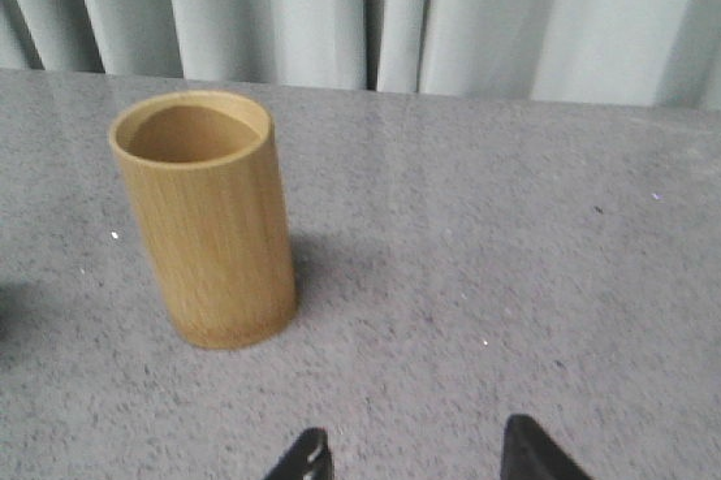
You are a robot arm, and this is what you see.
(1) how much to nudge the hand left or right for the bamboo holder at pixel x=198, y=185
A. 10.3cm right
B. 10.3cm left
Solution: B. 10.3cm left
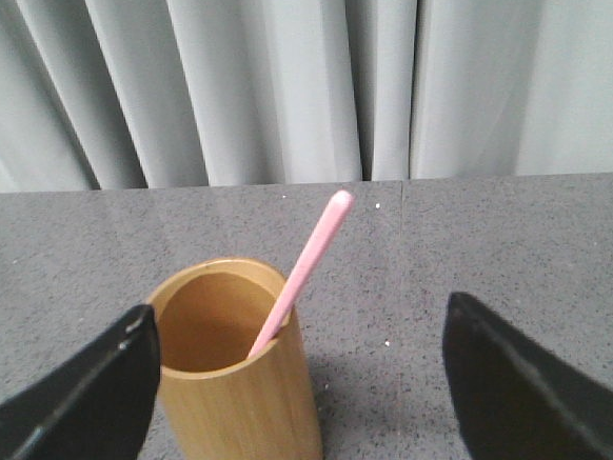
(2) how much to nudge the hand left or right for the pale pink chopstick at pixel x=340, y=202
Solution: 1.1cm right
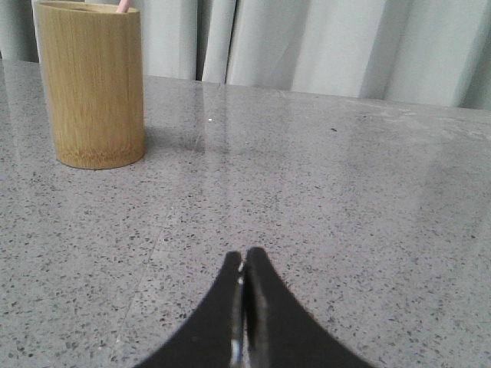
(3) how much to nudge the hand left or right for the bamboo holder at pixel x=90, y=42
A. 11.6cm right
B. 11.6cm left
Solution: B. 11.6cm left
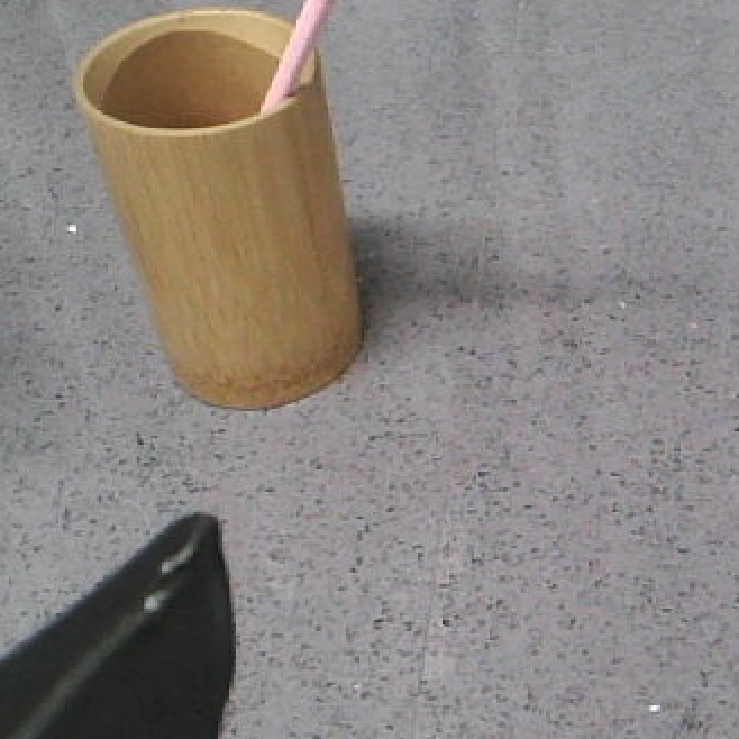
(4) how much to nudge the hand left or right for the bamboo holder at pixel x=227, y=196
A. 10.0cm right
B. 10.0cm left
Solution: B. 10.0cm left
